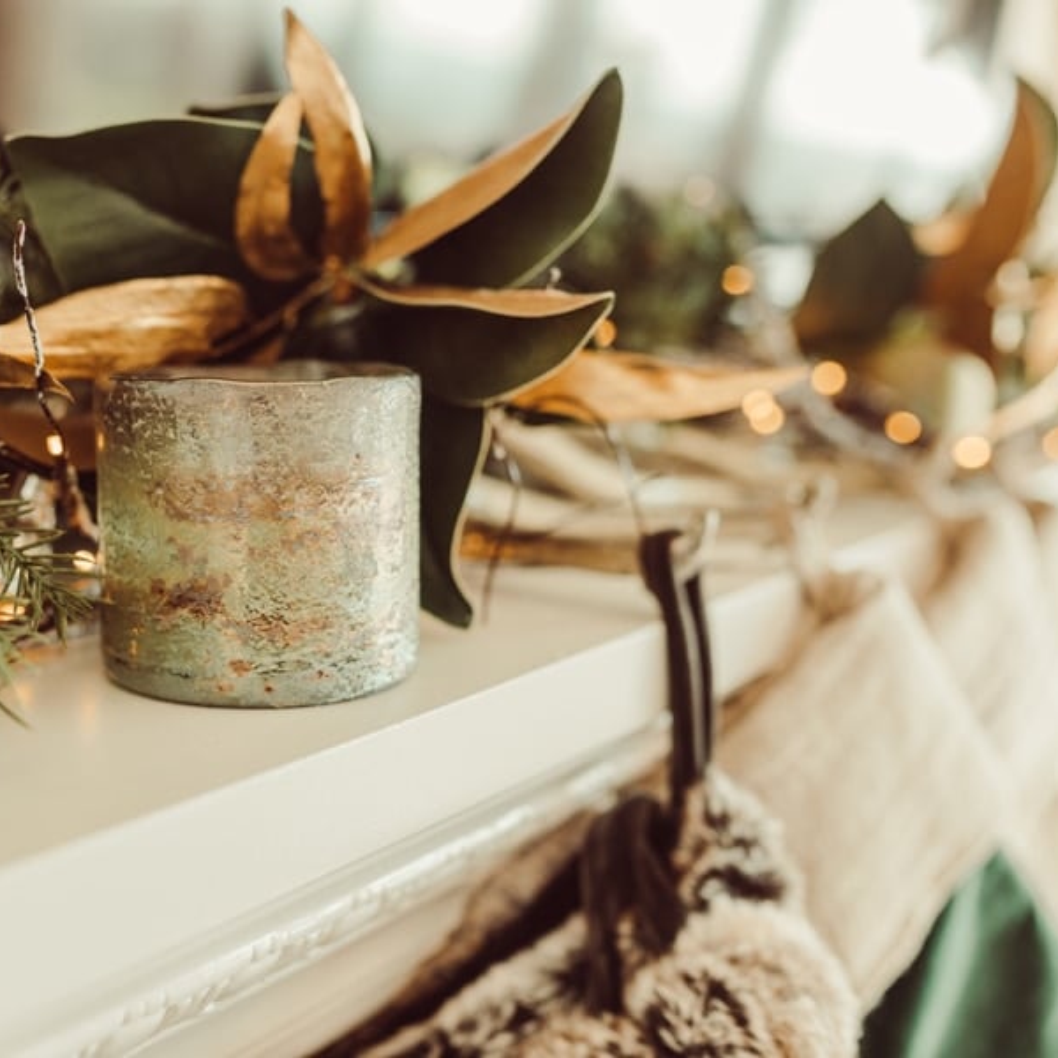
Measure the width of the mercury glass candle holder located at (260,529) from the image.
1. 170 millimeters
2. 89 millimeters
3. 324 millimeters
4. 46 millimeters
2
